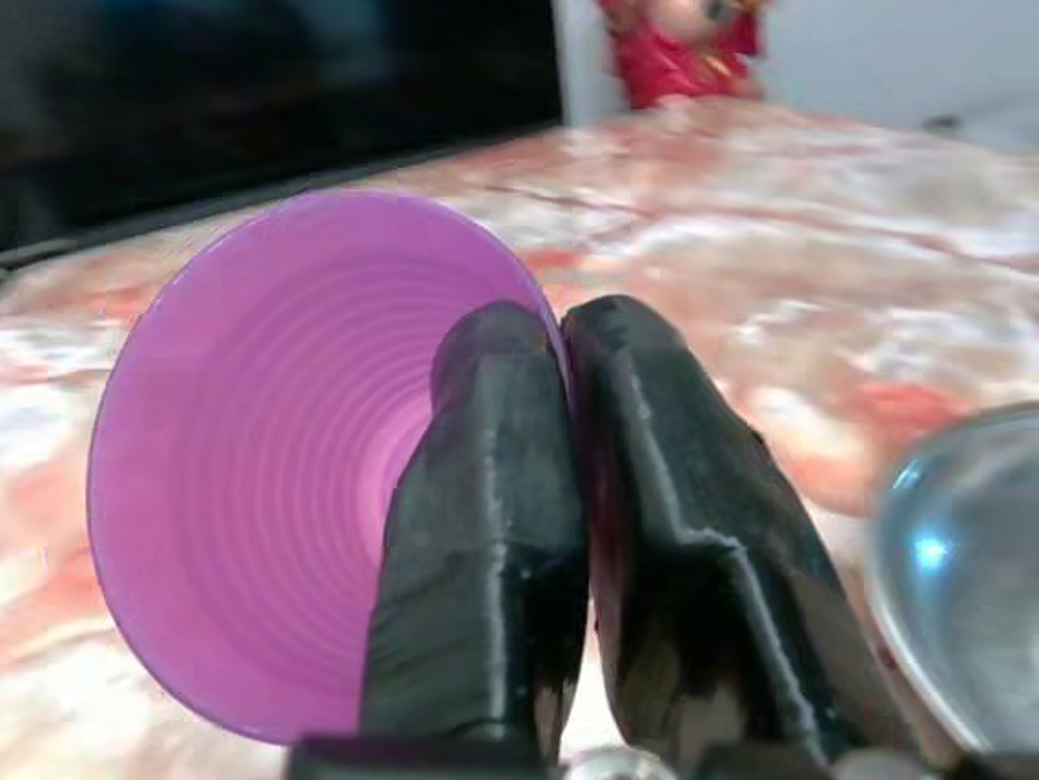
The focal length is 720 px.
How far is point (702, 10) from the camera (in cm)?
124.2
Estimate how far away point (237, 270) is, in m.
0.122
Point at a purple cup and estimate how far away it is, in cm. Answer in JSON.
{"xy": [267, 405], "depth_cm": 13.5}
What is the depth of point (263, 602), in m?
0.121
